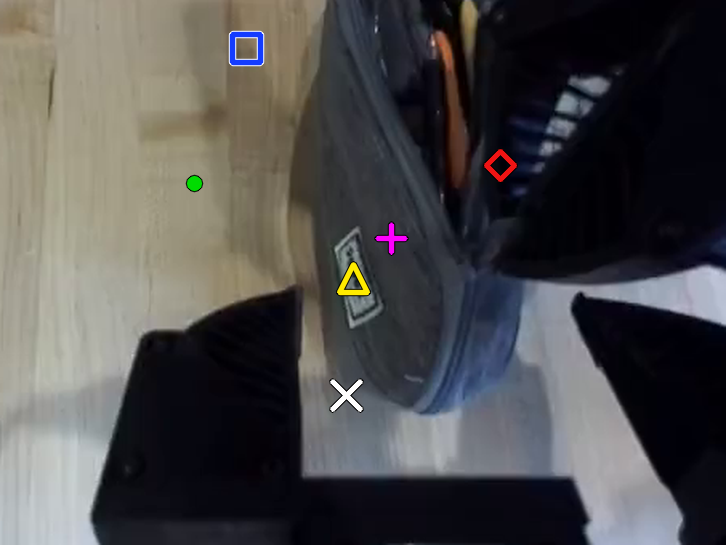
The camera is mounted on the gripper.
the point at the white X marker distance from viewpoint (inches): 11.1
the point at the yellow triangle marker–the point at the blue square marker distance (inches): 6.6
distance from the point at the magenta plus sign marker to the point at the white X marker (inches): 3.6
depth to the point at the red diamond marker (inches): 7.2
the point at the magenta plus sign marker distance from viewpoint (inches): 9.0
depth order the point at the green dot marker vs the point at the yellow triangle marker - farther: point at the green dot marker
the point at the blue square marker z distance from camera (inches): 13.0
